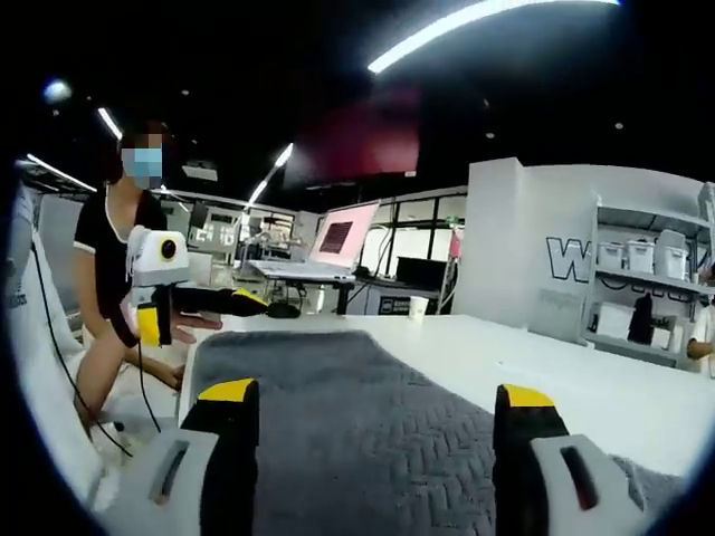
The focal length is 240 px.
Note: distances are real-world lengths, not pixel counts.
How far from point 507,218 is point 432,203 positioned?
197.0 cm

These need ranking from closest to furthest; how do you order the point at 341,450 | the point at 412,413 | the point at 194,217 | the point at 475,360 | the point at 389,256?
the point at 341,450, the point at 412,413, the point at 475,360, the point at 194,217, the point at 389,256

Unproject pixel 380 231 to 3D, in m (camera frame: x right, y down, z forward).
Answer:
(0.196, -1.077, 5.236)

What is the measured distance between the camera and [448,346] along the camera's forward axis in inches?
22.51

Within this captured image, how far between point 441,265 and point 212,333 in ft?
10.955

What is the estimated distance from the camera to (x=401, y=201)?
4.767 meters

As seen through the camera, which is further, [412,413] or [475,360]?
[475,360]

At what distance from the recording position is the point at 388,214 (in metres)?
5.087

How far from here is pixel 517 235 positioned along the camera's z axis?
89.82 inches

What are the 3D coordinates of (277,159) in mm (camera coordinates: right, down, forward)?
(-1727, -2212, 3668)

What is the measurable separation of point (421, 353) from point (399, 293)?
6.574 ft

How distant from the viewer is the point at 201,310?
237 millimetres

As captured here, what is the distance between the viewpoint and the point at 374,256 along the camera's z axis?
5.259 meters

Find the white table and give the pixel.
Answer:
(581, 385)

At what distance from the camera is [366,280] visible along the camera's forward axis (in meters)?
2.570

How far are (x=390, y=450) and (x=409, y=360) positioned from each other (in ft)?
0.897

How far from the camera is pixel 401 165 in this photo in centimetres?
57.7

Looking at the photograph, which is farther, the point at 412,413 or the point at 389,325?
the point at 389,325
